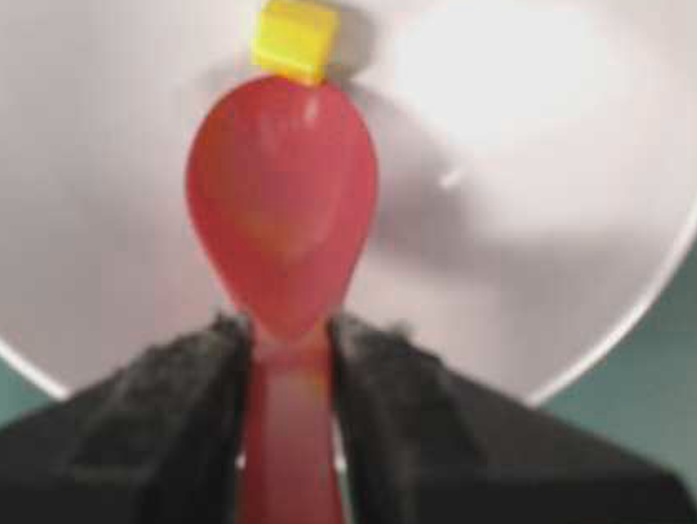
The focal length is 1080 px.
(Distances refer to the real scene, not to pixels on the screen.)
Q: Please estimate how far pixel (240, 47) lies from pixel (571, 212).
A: ~0.079 m
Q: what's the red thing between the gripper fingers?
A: It's a spoon.
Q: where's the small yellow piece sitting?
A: It's in the white bowl, right at the tip of the red spoon.
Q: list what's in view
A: red spoon, yellow block, white bowl, teal surface, dark gripper fingers
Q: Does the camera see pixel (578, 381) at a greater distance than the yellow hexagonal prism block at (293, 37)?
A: Yes
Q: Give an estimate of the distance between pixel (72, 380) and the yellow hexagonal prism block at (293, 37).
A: ~0.079 m
